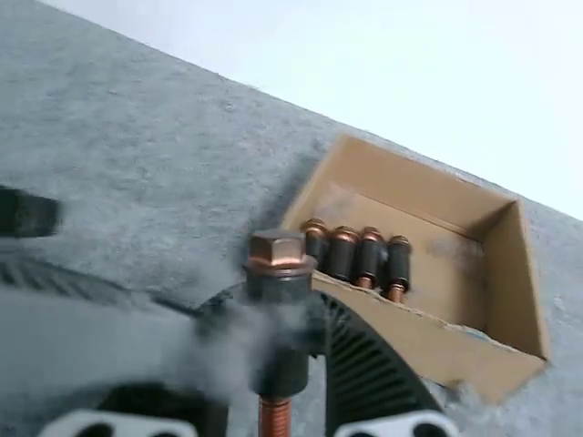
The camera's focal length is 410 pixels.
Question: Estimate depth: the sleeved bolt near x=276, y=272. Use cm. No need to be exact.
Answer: ~10 centimetres

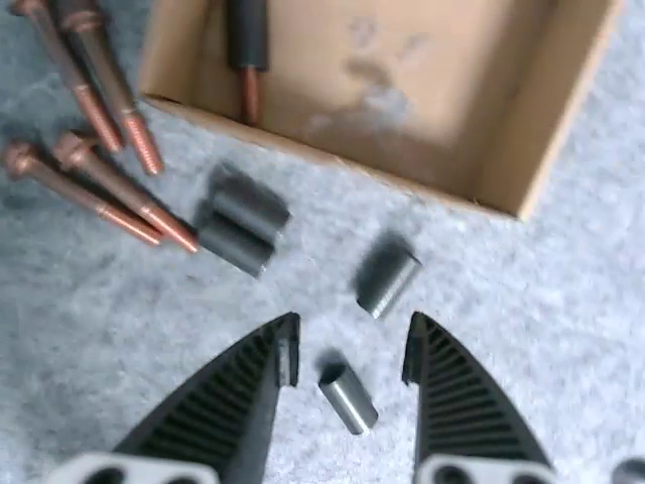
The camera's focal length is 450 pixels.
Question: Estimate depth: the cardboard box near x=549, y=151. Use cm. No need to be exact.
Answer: ~17 centimetres

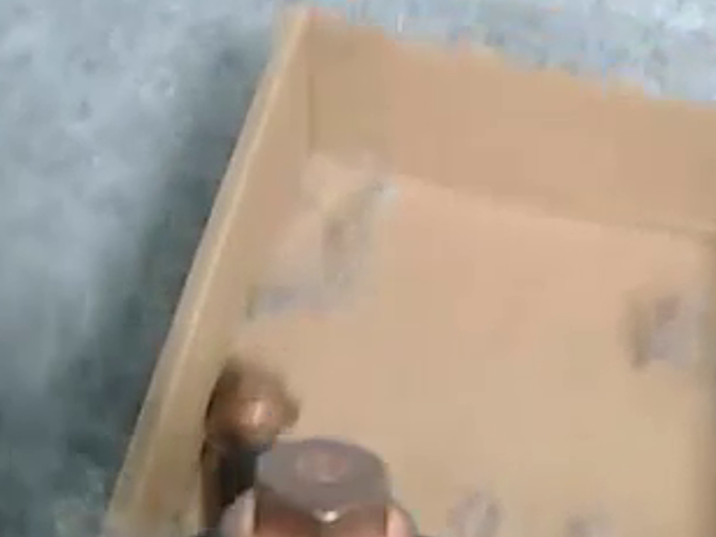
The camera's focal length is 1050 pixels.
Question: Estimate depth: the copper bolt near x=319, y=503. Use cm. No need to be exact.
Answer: ~11 centimetres

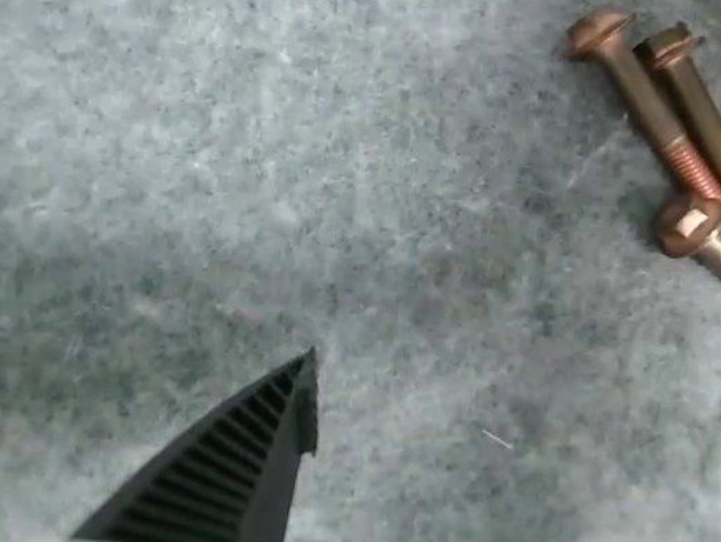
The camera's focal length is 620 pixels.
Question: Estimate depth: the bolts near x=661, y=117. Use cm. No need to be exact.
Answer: ~19 centimetres

